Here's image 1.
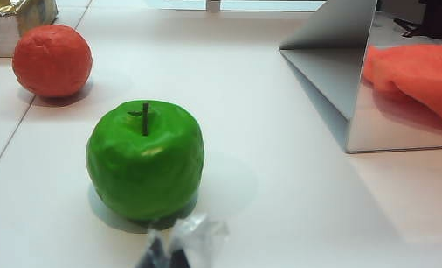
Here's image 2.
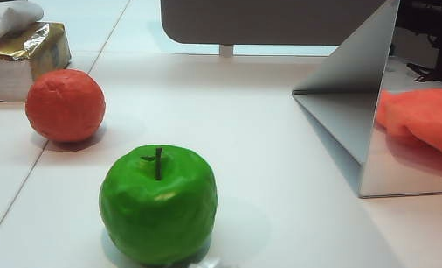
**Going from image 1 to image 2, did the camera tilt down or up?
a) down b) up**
b

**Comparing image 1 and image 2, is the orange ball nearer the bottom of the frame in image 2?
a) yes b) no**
a

